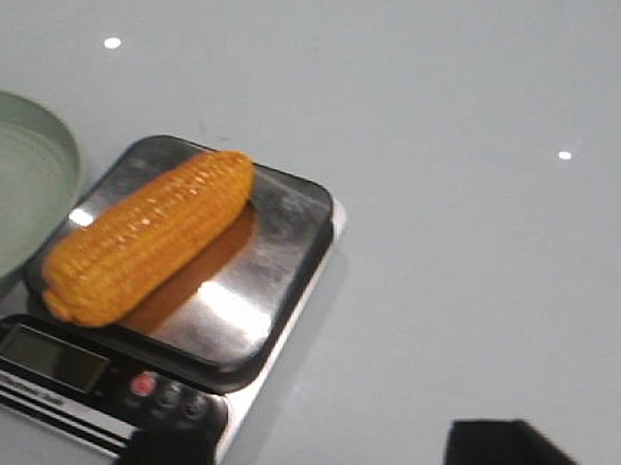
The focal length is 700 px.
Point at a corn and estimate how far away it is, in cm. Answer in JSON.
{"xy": [99, 271], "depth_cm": 33.1}
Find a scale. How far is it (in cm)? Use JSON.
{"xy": [185, 363], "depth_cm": 35.6}
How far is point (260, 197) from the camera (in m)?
0.419
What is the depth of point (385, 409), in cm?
37.5
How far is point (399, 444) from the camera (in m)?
0.363
